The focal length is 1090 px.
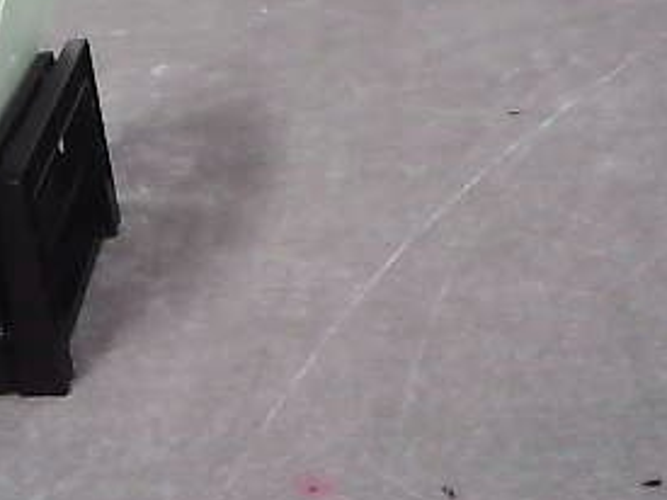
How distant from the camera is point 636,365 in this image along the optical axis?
346mm

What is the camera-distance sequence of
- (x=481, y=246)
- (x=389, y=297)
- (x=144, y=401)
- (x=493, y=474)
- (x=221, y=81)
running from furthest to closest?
(x=221, y=81) > (x=481, y=246) > (x=389, y=297) > (x=144, y=401) > (x=493, y=474)

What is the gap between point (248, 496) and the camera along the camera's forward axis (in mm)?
302

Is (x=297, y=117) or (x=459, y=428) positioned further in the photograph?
(x=297, y=117)

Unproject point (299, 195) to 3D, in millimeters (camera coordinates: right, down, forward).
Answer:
(-14, -23, 456)

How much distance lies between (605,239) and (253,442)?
162 millimetres

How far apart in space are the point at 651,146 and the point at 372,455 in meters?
0.22

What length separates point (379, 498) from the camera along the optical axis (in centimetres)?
29.9

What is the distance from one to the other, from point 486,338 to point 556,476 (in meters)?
0.07

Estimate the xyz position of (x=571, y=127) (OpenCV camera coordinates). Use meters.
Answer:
(0.100, -0.052, 0.494)

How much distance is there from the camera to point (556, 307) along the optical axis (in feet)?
1.23

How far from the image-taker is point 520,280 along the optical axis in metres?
0.39

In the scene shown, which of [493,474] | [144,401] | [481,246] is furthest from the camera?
[481,246]

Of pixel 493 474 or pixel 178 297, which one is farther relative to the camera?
pixel 178 297

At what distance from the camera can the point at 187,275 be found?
0.41m

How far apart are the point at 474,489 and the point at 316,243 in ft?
0.47

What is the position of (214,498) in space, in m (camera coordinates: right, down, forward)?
(-0.033, 0.070, 0.301)

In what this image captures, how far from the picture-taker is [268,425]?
0.33 meters

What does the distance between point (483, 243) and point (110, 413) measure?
0.16 meters

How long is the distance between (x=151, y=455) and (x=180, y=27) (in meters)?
0.38

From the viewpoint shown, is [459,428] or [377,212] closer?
[459,428]

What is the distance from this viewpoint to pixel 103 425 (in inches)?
13.02

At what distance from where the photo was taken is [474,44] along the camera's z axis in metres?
0.58
